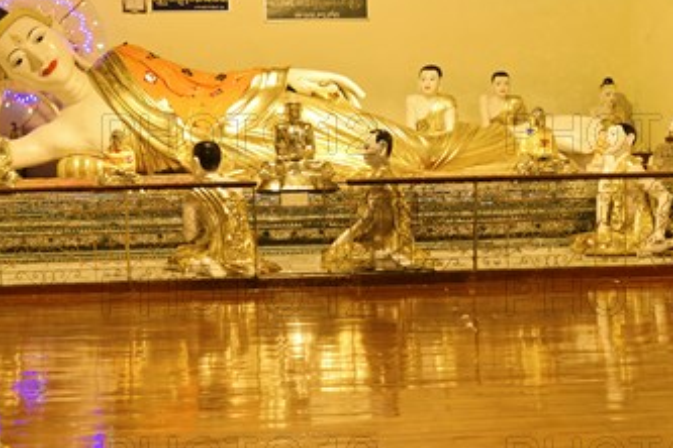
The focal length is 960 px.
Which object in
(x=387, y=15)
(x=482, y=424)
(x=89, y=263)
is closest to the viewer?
(x=482, y=424)

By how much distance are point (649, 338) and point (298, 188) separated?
258cm

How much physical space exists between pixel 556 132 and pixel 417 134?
4.55 feet

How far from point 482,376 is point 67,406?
1587 millimetres

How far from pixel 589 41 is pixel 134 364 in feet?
27.2

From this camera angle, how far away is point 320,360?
13.5 feet

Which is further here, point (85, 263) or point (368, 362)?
point (85, 263)

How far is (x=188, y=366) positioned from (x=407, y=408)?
1.10 metres

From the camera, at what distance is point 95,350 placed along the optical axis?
4.35m

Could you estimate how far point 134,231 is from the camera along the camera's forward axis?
731cm

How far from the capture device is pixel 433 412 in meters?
3.33

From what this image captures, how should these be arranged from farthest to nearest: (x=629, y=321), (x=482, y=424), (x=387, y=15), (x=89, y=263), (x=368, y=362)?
(x=387, y=15) > (x=89, y=263) > (x=629, y=321) > (x=368, y=362) > (x=482, y=424)

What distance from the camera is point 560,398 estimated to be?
3.50 meters

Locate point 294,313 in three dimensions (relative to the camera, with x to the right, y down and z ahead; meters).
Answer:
(-0.23, 0.49, 5.22)

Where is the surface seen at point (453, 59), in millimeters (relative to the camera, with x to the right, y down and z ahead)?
(1318, -1858, 10813)

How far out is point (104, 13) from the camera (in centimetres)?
1024

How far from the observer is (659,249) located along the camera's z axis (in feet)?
23.1

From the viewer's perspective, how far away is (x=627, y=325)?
4776mm

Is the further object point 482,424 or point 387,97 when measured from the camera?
point 387,97

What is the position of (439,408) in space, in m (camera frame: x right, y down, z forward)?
(0.36, 0.64, 3.38)

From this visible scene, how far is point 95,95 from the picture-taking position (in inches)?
324

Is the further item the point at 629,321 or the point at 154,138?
the point at 154,138

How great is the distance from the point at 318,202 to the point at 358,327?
108 inches
